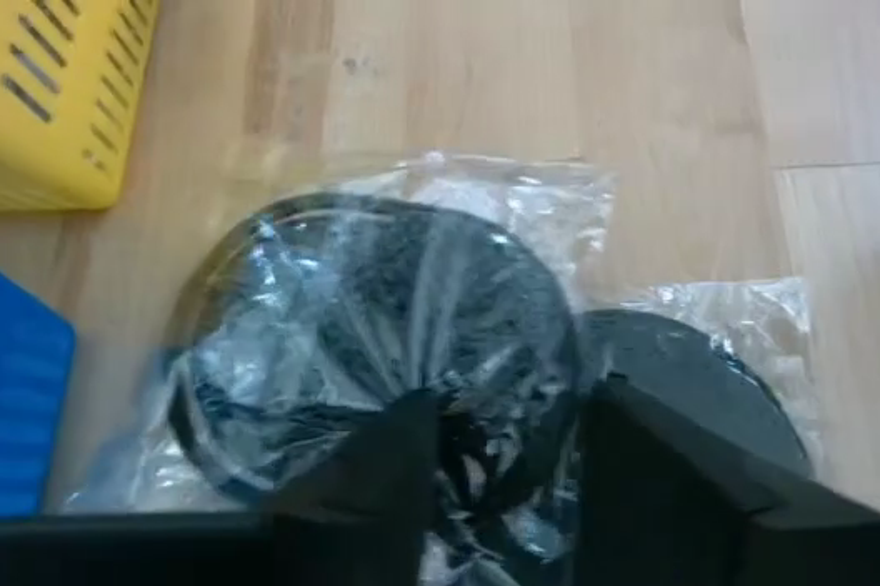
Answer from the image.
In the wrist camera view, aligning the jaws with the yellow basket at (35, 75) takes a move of 9.5 centimeters left and 6.2 centimeters up.
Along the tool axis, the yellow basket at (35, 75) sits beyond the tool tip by 1.8 centimeters.
